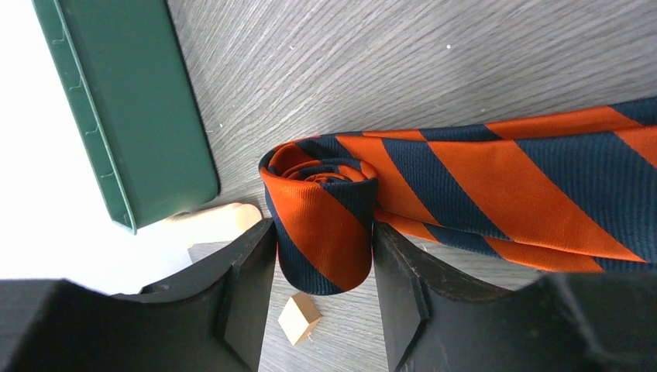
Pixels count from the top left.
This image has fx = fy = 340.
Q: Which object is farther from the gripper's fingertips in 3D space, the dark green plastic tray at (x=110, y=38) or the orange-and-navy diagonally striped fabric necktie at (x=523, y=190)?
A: The dark green plastic tray.
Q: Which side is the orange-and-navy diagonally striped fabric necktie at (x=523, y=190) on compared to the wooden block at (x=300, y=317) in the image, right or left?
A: Right.
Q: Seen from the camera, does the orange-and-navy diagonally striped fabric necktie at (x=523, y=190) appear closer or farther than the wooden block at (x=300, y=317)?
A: Closer.
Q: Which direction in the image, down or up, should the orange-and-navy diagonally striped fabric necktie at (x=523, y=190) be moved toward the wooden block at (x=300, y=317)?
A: Down.
